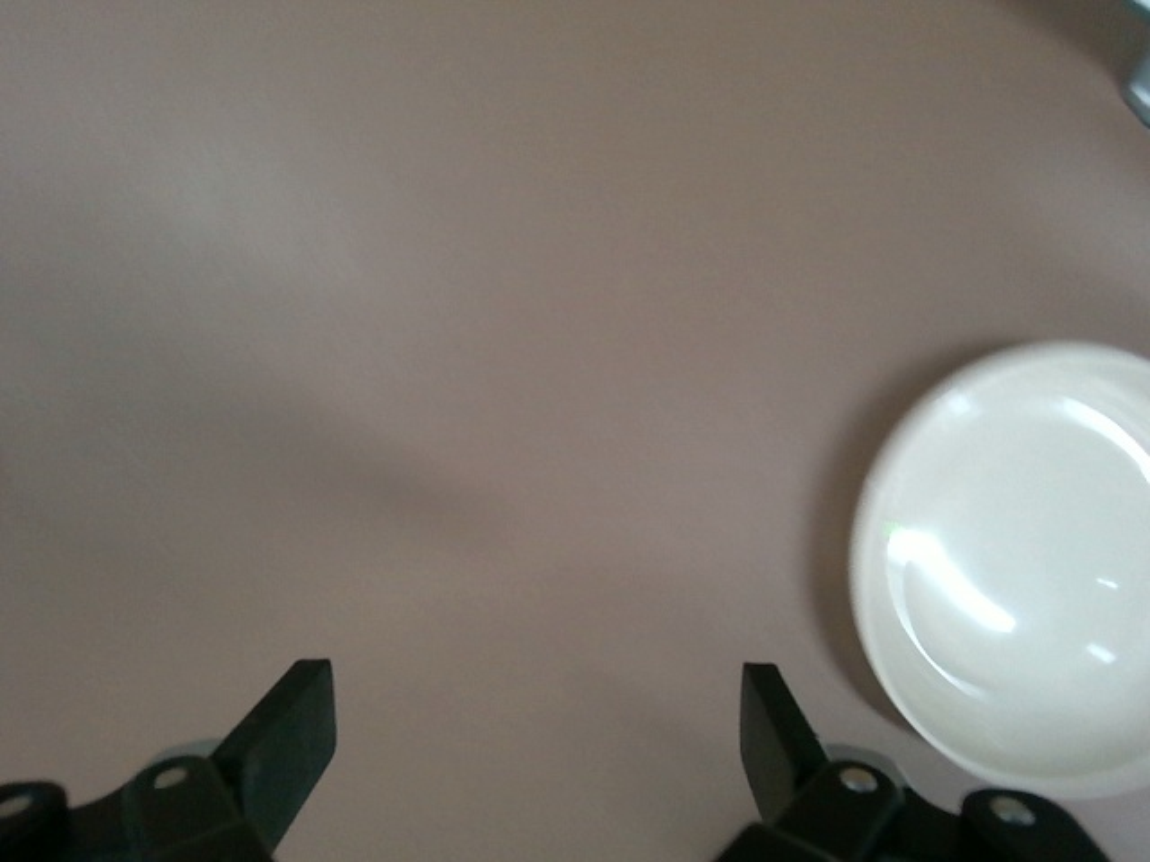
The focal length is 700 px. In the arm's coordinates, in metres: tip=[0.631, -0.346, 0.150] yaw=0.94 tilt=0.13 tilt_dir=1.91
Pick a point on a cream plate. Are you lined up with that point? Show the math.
Cream plate: pixel (999, 548)
Spot straight below the gripper: (535, 580)
Error right in the picture: about 0.211 m
Error up in the picture: about 0.012 m
Picture right, in the arm's axes = (cos(yaw), sin(yaw)) = (cos(0.94), sin(0.94)) = (0.590, 0.808)
Picture up, in the arm's axes = (-sin(yaw), cos(yaw)) = (-0.808, 0.590)
Move = error right * picture right + error up * picture up = 0.211 * (0.590, 0.808) + 0.012 * (-0.808, 0.590) = (0.115, 0.178) m
Goal = tip + move = (0.631, -0.346) + (0.115, 0.178) = (0.746, -0.168) m
Length of the move = sqrt(0.115^2 + 0.178^2) = 0.212 m
Lined up (within 0.02 m)? 0.212 >= 0.02, so no
